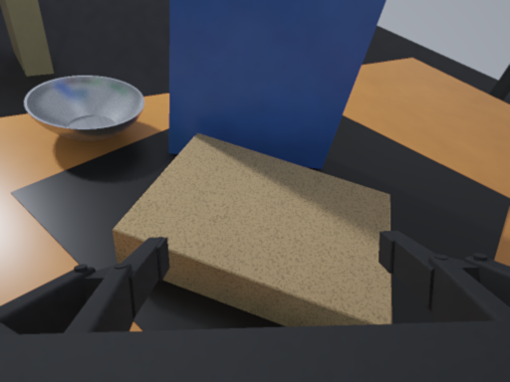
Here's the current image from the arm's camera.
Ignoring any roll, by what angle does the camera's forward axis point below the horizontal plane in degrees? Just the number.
41
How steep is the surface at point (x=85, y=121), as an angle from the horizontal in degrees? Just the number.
0
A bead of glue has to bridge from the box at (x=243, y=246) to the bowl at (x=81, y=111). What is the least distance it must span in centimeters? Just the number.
5.6
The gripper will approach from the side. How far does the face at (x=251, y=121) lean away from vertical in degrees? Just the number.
0
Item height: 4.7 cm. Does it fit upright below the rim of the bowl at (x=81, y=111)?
No
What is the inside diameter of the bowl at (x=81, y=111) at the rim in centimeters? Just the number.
9.2
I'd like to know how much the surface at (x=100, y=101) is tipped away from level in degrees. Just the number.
41
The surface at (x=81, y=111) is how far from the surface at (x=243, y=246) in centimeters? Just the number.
23.0
